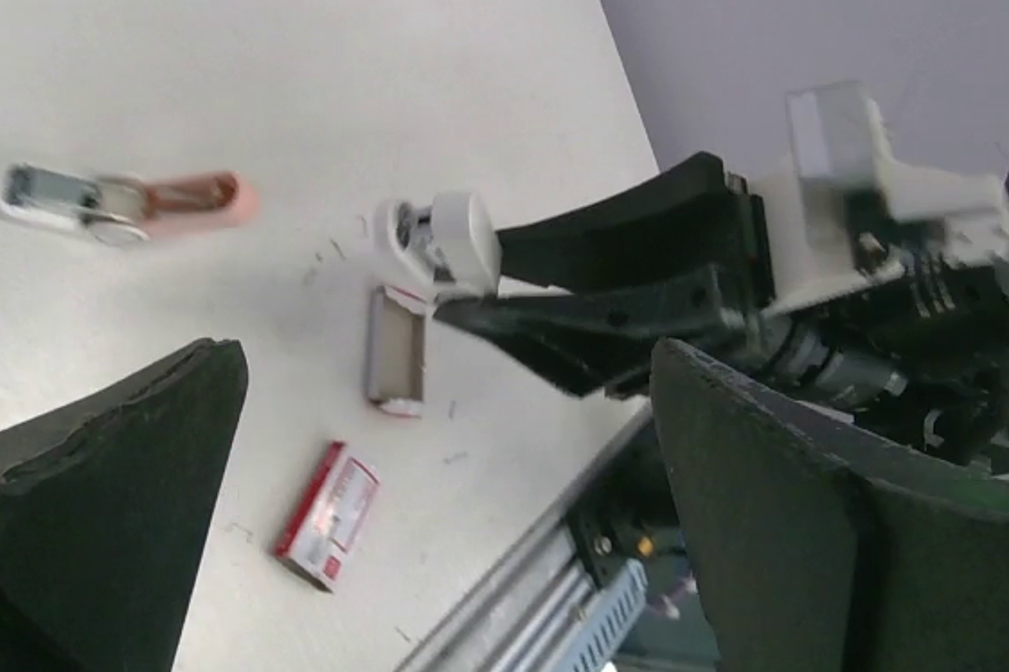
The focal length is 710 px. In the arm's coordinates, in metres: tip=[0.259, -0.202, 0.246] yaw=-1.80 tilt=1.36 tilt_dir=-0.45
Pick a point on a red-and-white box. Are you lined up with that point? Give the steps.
Red-and-white box: at (322, 534)
Going straight down, the gripper lands at: (67, 445)
Error right in the picture ≈ 0.127 m
Error up in the picture ≈ -0.032 m
Picture right, in the arm's axes = (cos(yaw), sin(yaw)) = (cos(-1.80), sin(-1.80)) = (-0.227, -0.974)
Picture up, in the arm's axes = (-sin(yaw), cos(yaw)) = (0.974, -0.227)
Move = error right · picture right + error up · picture up = 0.127 · (-0.227, -0.974) + (-0.032) · (0.974, -0.227) = (-0.060, -0.116) m
Target = tip + move = (0.259, -0.202) + (-0.060, -0.116) = (0.199, -0.318) m
Length of the move = √((-0.060)² + (-0.116)²) = 0.131 m
Lined up (within 0.02 m)? 0.131 ≥ 0.02, so no
